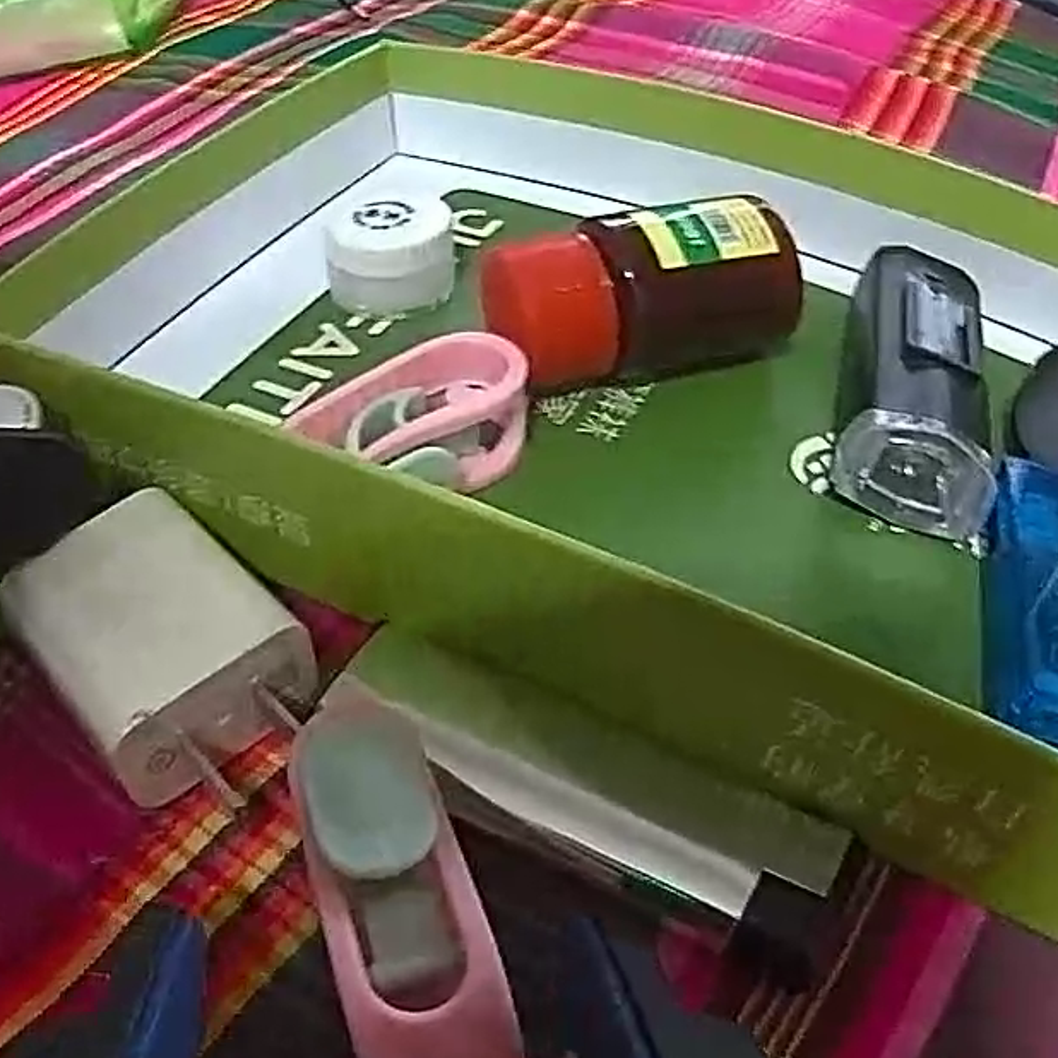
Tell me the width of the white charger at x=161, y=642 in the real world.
3.1 cm
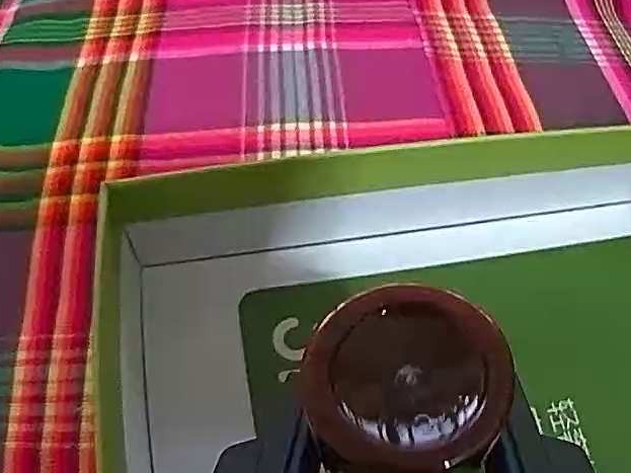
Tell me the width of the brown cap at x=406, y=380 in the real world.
3.2 cm
